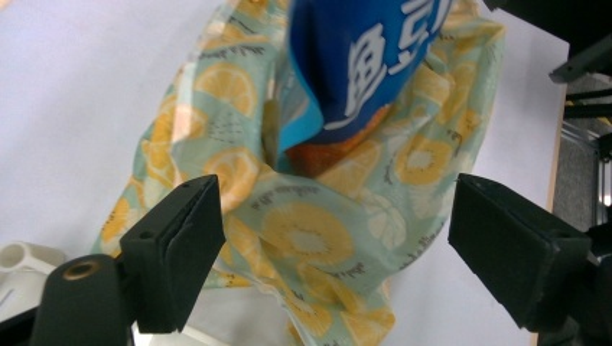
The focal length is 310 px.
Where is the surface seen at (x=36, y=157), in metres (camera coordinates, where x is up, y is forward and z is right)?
(0.011, 0.223, -0.193)

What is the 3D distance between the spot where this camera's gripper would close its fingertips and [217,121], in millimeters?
73

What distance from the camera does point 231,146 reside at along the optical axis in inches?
5.95

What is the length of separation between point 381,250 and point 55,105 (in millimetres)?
260

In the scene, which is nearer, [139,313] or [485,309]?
[139,313]

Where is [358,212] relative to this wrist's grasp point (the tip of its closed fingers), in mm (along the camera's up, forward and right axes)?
(-12, 41, 16)

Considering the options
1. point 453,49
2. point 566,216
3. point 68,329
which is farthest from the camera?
point 566,216

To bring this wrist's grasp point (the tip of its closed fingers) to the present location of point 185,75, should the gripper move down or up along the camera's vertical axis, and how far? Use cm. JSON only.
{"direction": "up", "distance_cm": 5.6}

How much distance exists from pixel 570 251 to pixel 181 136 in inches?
5.74

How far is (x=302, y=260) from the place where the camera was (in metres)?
0.180

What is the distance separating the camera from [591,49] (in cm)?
21.5

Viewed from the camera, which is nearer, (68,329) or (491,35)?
(68,329)

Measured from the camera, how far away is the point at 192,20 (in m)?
0.287

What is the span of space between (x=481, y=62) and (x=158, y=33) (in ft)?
0.870

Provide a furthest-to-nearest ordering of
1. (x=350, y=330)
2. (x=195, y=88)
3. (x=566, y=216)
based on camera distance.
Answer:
(x=566, y=216)
(x=350, y=330)
(x=195, y=88)

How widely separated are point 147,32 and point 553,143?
1.347 feet

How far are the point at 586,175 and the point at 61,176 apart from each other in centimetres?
165.4

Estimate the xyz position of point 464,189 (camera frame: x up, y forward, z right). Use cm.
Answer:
(-0.5, 9.0, 4.5)

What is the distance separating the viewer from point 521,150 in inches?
12.21

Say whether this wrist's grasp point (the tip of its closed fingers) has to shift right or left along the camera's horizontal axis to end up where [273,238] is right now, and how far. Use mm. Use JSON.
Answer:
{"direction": "left", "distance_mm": 27}

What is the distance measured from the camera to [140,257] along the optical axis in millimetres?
64

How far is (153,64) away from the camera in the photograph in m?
0.266

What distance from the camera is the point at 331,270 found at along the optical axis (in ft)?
0.575

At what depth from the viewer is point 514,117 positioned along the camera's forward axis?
0.323 m

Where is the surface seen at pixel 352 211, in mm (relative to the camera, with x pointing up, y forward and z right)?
(-19, 154, 23)

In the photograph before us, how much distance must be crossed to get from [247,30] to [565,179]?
1.475 metres

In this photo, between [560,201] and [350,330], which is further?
[560,201]
